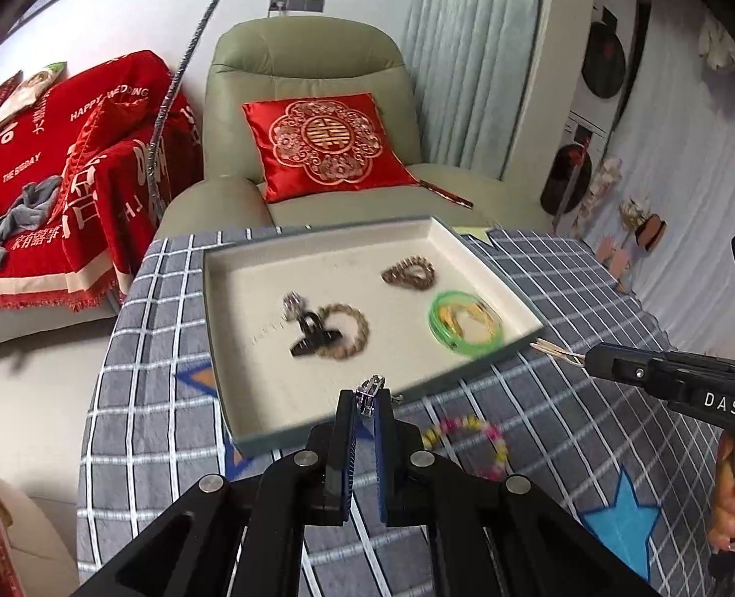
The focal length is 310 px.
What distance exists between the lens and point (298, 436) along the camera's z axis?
17.5 centimetres

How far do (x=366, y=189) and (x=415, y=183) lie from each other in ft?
0.515

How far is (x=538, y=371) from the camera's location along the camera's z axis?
262 mm

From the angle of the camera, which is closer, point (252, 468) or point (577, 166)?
point (252, 468)

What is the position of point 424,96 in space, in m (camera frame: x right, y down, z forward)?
(0.244, -0.881, 1.112)

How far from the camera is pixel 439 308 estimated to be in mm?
288

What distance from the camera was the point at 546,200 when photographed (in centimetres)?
144.7

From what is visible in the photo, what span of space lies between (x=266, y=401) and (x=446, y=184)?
812mm

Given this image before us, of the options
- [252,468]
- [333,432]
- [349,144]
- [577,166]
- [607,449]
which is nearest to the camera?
[333,432]

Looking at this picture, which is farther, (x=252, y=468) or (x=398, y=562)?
(x=252, y=468)

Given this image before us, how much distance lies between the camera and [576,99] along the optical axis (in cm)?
109.0

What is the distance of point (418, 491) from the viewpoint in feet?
0.212

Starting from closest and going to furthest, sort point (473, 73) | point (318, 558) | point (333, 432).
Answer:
1. point (333, 432)
2. point (318, 558)
3. point (473, 73)

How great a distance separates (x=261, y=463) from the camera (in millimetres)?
173

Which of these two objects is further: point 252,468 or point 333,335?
point 333,335

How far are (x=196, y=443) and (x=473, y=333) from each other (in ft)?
0.841

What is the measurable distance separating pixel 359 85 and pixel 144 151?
73.5cm

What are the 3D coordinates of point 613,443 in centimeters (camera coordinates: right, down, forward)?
(24.2, 13.5, 20.2)

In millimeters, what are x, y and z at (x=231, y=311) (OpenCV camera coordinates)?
(-127, 11, 267)

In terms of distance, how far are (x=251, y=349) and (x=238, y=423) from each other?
70 mm

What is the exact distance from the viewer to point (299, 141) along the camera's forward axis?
0.716 metres

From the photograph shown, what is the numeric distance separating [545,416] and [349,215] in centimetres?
54.3

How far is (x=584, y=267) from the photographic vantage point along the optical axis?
1.477 ft
